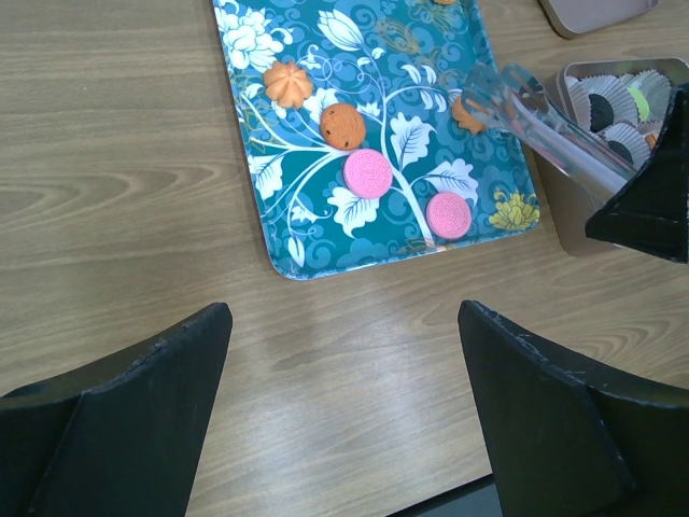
Operator: What's the depth of the orange cookie at [465, 112] in this frame? Use centimeters. Return JSON.
Robot: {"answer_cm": 40.2}
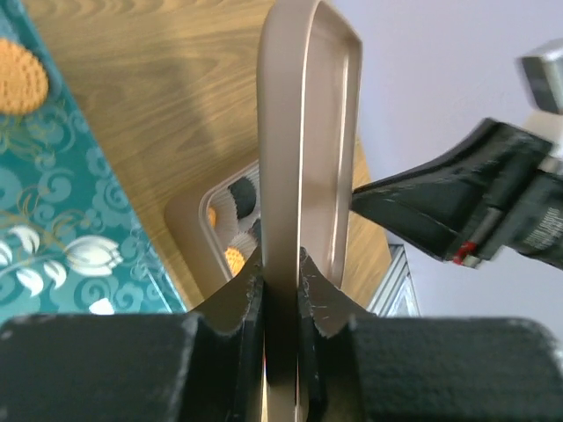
Operator: What's the depth of the spot at [288, 391] in this frame? Use centimeters. Return JSON.
Robot: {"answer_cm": 10.4}
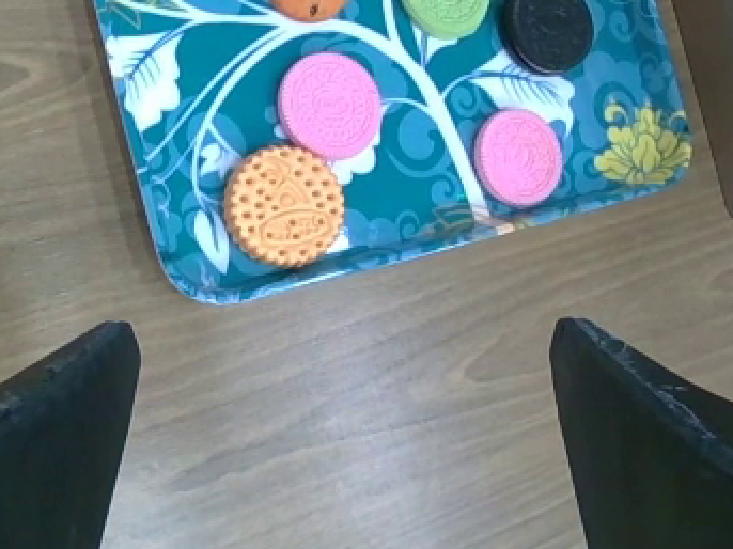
Operator: What's the depth of the spot at [390, 255] in this frame? Use centimeters. Return JSON.
Robot: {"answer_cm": 34.0}
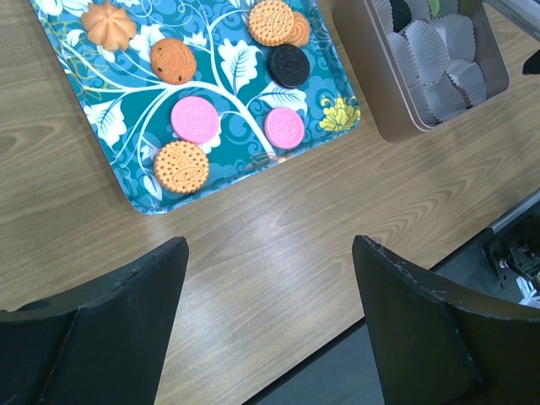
Operator: What's the depth of the square metal tin at [369, 76] in this frame? Use centimeters. Return JSON.
Robot: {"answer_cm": 38.2}
